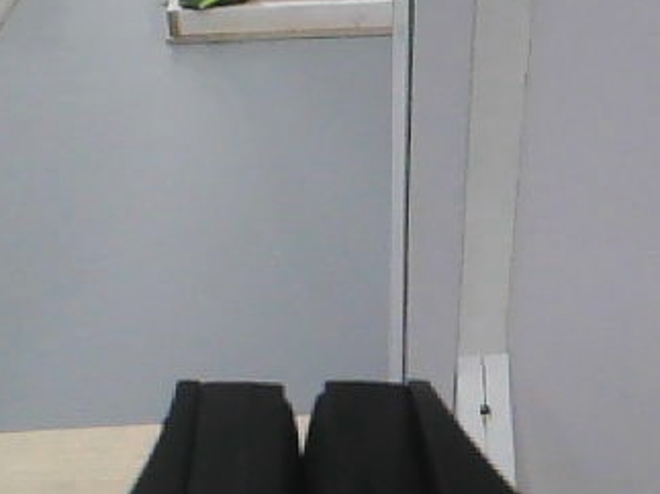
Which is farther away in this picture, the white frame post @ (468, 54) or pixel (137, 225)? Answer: Pixel (137, 225).
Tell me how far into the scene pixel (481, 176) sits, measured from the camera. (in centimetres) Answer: Roughly 54.9 centimetres from the viewpoint.
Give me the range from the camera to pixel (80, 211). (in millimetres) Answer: Depth: 2011 millimetres.
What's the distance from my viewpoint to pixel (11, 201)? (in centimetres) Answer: Around 205.5 centimetres.
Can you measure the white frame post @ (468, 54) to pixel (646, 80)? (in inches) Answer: My estimate is 3.5 inches.
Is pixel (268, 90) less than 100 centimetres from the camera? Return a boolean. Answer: false
